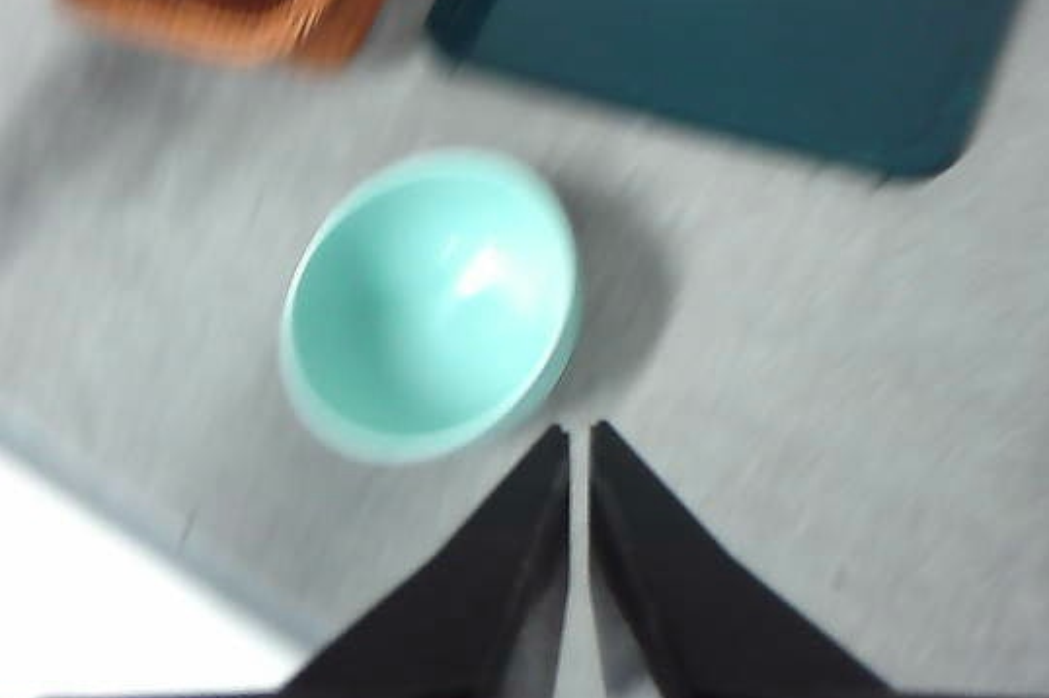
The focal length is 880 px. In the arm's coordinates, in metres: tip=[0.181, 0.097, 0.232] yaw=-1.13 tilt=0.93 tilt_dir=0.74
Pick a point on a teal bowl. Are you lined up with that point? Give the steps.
Teal bowl: at (433, 305)
Where the gripper would land if lowered straight down: (800, 613)
Gap right in the picture ≈ -0.140 m
Gap up in the picture ≈ 0.127 m
Picture right, in the arm's axes = (cos(yaw), sin(yaw)) = (cos(-1.13), sin(-1.13)) = (0.427, -0.904)
Picture up, in the arm's axes = (-sin(yaw), cos(yaw)) = (0.904, 0.427)
Move = gap right * picture right + gap up * picture up = -0.140 * (0.427, -0.904) + 0.127 * (0.904, 0.427) = (0.055, 0.181) m
Goal = tip + move = (0.181, 0.097) + (0.055, 0.181) = (0.236, 0.278) m
Length of the move = sqrt(0.055^2 + 0.181^2) = 0.189 m
Lined up (within 0.02 m)? 0.189 >= 0.02, so no
